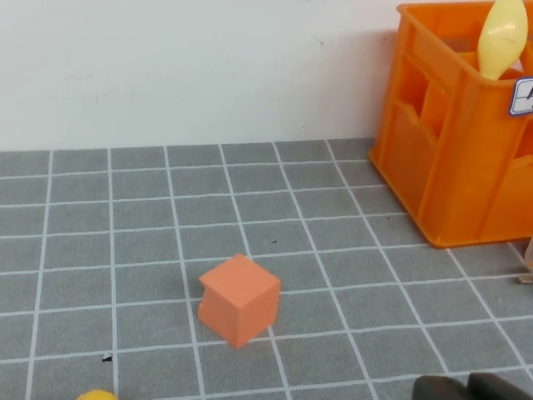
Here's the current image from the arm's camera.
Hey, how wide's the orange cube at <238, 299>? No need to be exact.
2in
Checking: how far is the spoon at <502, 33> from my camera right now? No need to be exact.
17in
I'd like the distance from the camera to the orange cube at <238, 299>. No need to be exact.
15in
